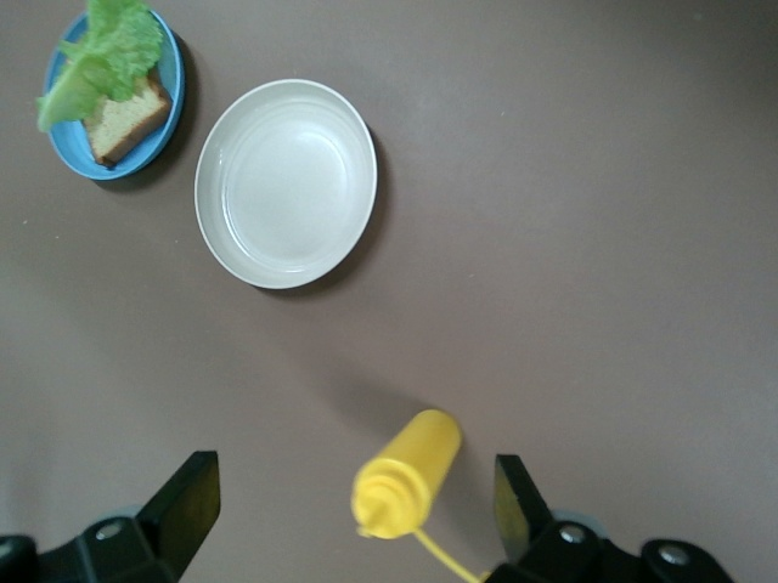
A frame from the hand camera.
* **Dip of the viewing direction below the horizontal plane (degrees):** 71
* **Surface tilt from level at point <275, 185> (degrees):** 2
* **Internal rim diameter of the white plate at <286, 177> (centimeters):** 19
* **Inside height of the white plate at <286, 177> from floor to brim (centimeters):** 2
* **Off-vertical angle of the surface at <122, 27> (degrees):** 80
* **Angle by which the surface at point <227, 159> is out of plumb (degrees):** 62
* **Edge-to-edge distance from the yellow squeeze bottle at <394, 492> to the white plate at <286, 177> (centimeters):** 15
